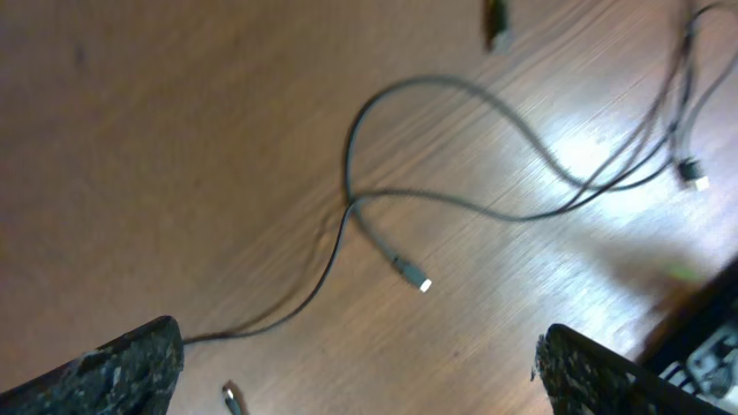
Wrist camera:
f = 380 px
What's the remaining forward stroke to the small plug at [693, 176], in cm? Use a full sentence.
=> Depth-wise, along the approach, the small plug at [693, 176] lies in front of the fingers by 27.4 centimetres.
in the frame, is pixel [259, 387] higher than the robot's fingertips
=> No.
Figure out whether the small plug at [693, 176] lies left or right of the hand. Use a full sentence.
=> To line up with the small plug at [693, 176], the gripper must shift right.
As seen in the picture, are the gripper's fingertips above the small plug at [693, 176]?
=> No.
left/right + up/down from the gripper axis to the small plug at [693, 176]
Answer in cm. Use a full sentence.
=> Aligning the claw with the small plug at [693, 176] in gripper coordinates takes 32.1 centimetres right and 6.2 centimetres down.
